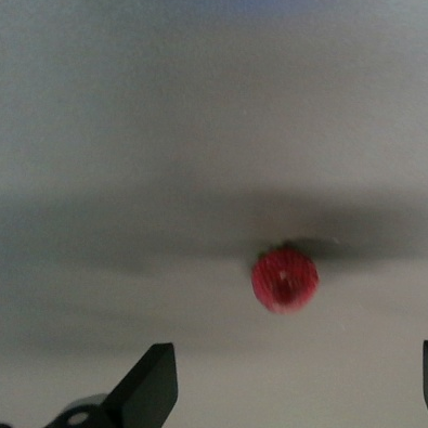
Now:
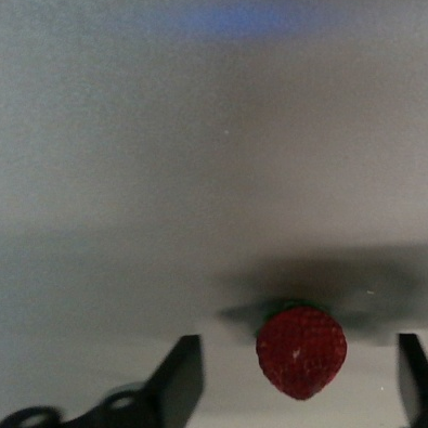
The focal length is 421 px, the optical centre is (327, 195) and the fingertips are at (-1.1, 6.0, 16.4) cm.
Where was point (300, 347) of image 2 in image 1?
[286, 272]
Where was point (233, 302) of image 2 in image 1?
[228, 246]
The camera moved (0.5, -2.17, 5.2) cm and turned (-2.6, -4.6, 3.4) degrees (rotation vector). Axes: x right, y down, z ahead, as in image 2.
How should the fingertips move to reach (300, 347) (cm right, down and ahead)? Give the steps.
Match in image 1: (286, 272)
Lens distortion: small
With the camera's turn undone = (286, 272) rotated by (2.6, 4.6, -3.4) degrees = (324, 253)
Parallax in y = 253 − 347 = -94 px
Pixels from centre = 253 − 195 = 58 px
Depth = (focal length × move down − pixels from centre × move ahead) ÷ parallax = (421 × (-2.17) − 58 × 5.2) ÷ (-94) = (-913.57 − 301.6) ÷ (-94) = -1215.17 ÷ (-94) = 12.9 cm
Right of the camera = (x − centre x) × depth ÷ focal length = (300 − 327) × 12.9 ÷ 421 = -0.8 cm
Down from the camera = (y − centre y) × depth ÷ focal length = (347 − 195) × 12.9 ÷ 421 = 4.7 cm
Offset = (right, down, depth) − fingertips = (-0.8, 4.7, 12.9) − (-1.1, 6.0, 16.4) = (0.3, -1.3, -3.5) cm
Between the fingers? maybe
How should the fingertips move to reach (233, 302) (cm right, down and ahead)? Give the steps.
Match in image 1: (228, 246)
Lens distortion: small
With the camera's turn undone = (228, 246) rotated by (2.6, 4.6, -3.4) degrees = (266, 231)
Parallax in y = 231 − 302 = -71 px
Pixels from centre = 231 − 195 = 36 px
Depth = (focal length × move down − pixels from centre × move ahead) ÷ parallax = (421 × (-2.17) − 36 × 5.2) ÷ (-71) = (-913.57 − 187.2) ÷ (-71) = -1100.77 ÷ (-71) = 15.5 cm
Right of the camera = (x − centre x) × depth ÷ focal length = (233 − 327) × 15.5 ÷ 421 = -3.5 cm
Down from the camera = (y − centre y) × depth ÷ focal length = (302 − 195) × 15.5 ÷ 421 = 3.9 cm
Offset = (right, down, depth) − fingertips = (-3.5, 3.9, 15.5) − (-1.1, 6.0, 16.4) = (-2.4, -2.1, -0.9) cm
Between the fingers? no
